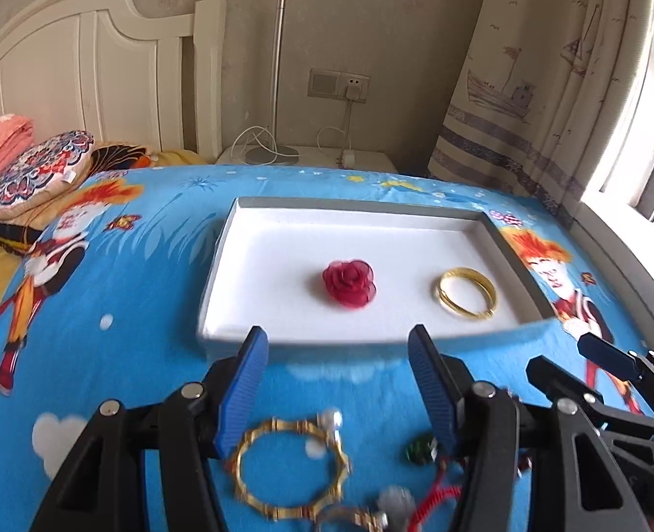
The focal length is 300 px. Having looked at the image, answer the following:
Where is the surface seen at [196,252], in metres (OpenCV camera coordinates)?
(-0.130, -0.013, 0.277)

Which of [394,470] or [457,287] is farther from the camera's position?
[457,287]

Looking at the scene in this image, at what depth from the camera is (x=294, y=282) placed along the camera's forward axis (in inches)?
10.20

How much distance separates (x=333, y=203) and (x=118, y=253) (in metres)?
0.238

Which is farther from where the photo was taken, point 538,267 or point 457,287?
point 538,267

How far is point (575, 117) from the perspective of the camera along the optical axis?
348mm

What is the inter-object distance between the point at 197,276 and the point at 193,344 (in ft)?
0.235

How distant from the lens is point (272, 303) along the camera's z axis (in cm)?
24.0

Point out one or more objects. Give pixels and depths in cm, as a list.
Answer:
- small green stone (420, 449): 15.7 cm
- blue cartoon bedspread (96, 327): 19.7 cm
- red rose ornament (349, 283): 23.6 cm
- white floor (227, 251): 26.0 cm
- pearl (330, 420): 16.7 cm

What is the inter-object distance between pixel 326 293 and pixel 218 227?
144 millimetres

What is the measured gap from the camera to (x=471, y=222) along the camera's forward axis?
34.0cm

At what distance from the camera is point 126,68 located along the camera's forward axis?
0.612 meters

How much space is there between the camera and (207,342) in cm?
17.5

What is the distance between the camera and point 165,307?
0.225 m

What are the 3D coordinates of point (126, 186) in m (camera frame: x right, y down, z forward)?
(-0.285, -0.110, 0.344)

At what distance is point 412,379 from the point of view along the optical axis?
0.201 meters

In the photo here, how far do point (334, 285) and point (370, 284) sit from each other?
3.3 cm
